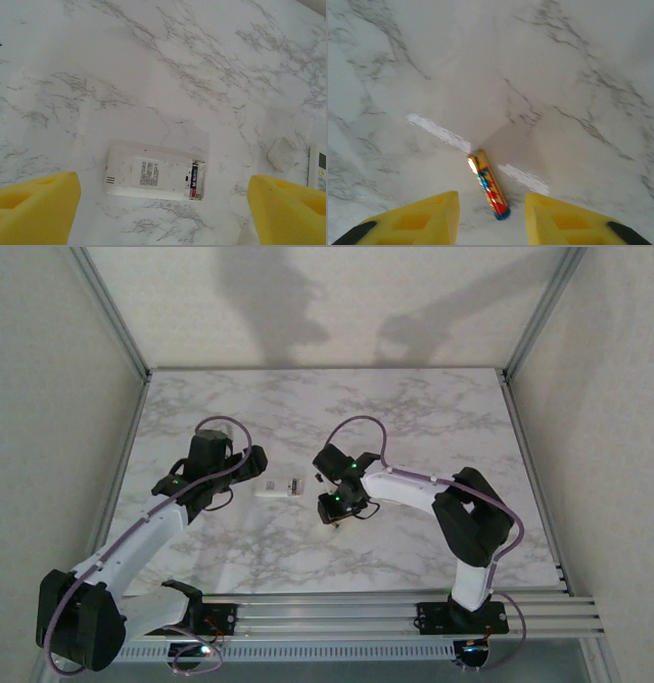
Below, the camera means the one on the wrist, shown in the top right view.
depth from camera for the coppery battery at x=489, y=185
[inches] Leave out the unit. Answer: 4.3
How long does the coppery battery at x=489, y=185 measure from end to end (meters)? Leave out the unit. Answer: 0.040
